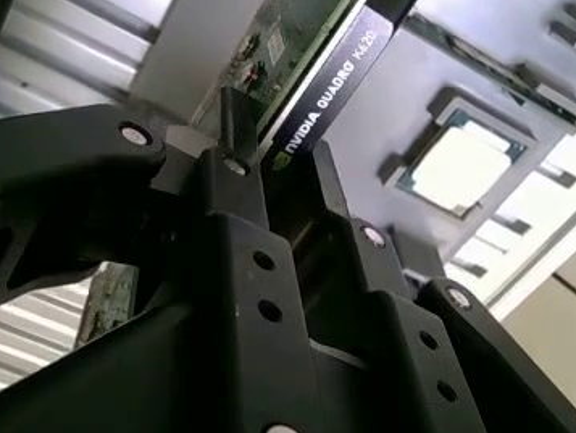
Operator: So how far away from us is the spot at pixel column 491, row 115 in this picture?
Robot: about 330 millimeters
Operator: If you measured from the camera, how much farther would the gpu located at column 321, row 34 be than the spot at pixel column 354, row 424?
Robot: about 45 millimeters
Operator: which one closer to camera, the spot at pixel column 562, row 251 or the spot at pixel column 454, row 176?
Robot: the spot at pixel column 454, row 176
